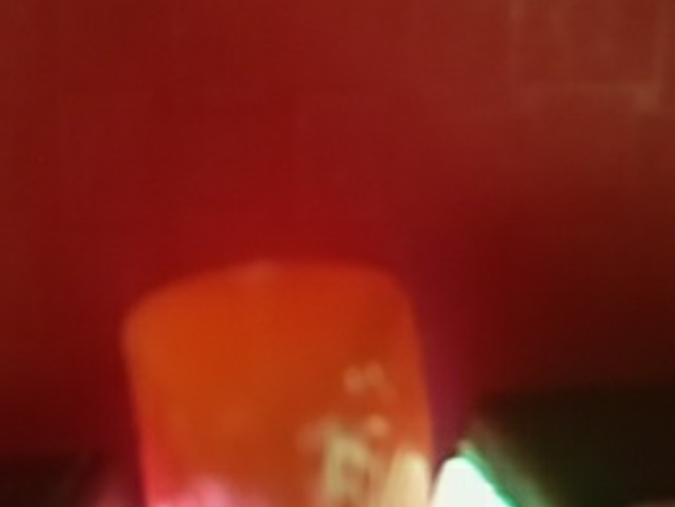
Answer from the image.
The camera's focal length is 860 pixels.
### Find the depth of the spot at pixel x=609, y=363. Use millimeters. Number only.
62

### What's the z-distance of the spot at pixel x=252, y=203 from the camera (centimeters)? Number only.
5.9

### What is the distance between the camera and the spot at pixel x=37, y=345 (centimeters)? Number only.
6.1

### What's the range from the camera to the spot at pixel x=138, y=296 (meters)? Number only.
0.060

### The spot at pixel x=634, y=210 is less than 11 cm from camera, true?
yes

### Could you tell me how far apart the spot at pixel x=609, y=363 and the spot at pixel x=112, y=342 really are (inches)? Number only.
1.4

